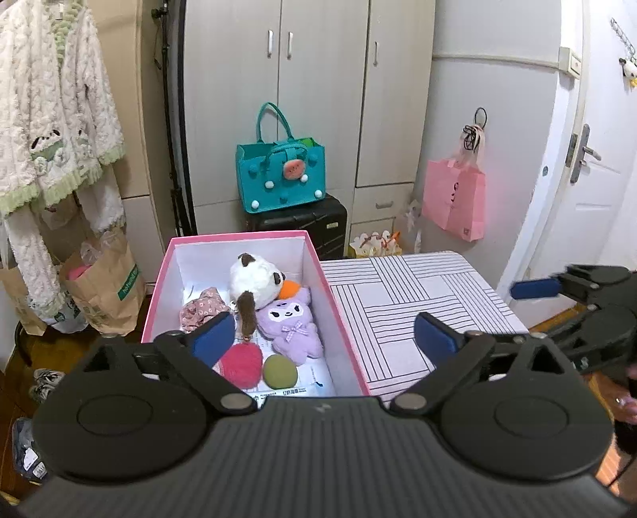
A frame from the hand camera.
### Estimate the distance from the camera to pixel (x=368, y=12). In centimetres, please. Number only.
86.3

### How far apart, point to point, are pixel (x=438, y=204) and pixel (x=486, y=177) (centimetres)? Number only.
24.2

### Quick one: pixel (x=258, y=312) or pixel (x=345, y=303), which is farther out from the camera?
pixel (x=345, y=303)

### How far is pixel (x=128, y=195) from me, looking through this camera (centimetres)? Number only.
100.0

